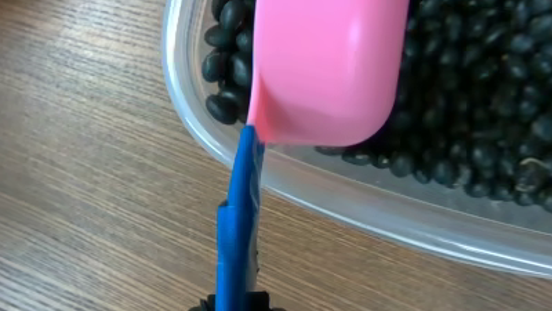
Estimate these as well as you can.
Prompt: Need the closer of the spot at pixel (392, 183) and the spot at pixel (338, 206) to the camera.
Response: The spot at pixel (338, 206).

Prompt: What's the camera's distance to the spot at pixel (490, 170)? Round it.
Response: Around 15 centimeters.

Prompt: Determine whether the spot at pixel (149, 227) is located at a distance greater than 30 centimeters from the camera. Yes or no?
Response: No.

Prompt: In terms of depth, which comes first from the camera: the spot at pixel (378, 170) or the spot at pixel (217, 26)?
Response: The spot at pixel (217, 26).

